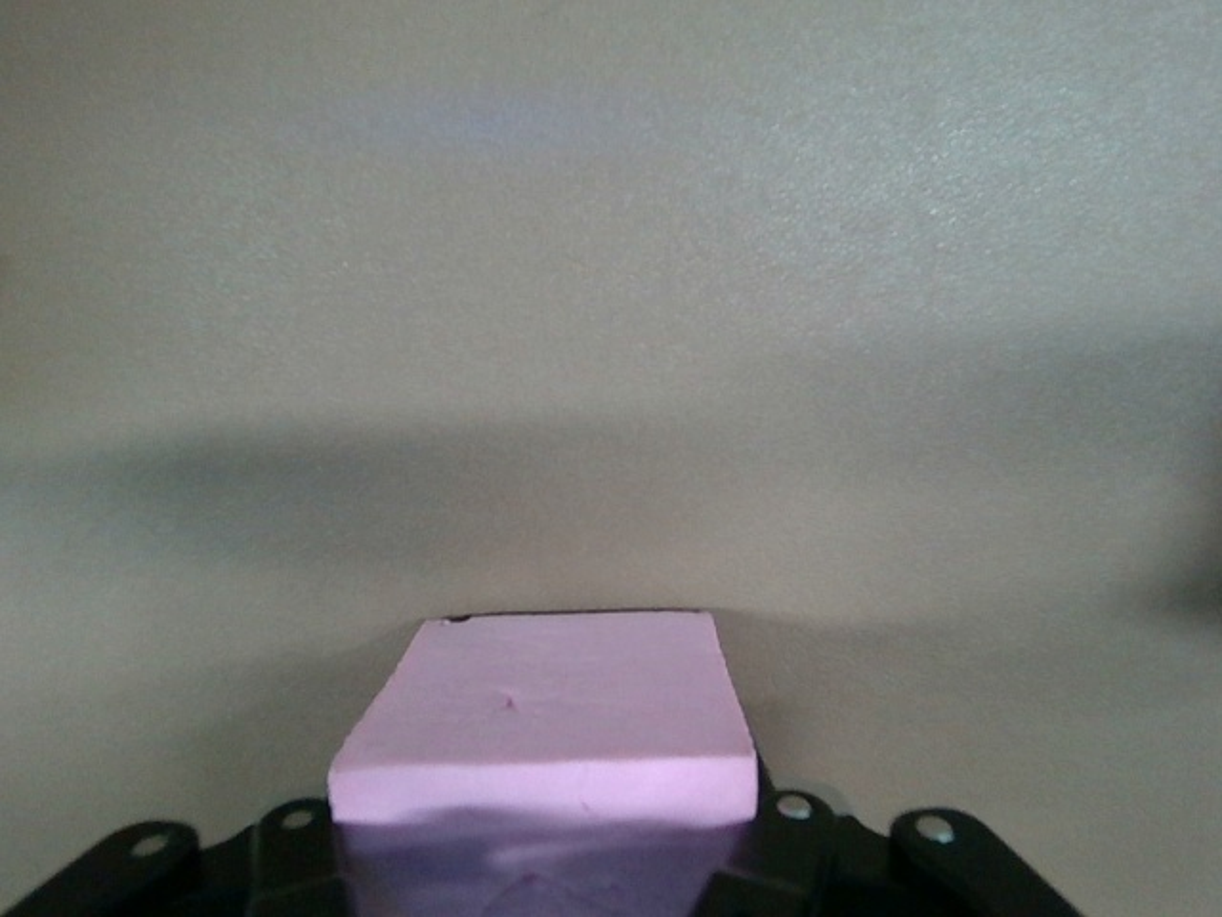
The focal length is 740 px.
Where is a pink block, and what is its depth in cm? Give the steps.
Pixel: (600, 717)
Endpoints: (361, 719), (743, 719)
Size in pixels = 743 − 361 = 382 px
Real size ≈ 6.1 cm
Depth = focal length × real size ÷ size in pixels = 740 × 6.1 ÷ 382 = 11.8 cm
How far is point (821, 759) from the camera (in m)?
0.170
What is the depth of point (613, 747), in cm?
10.7
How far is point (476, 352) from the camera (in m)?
0.157
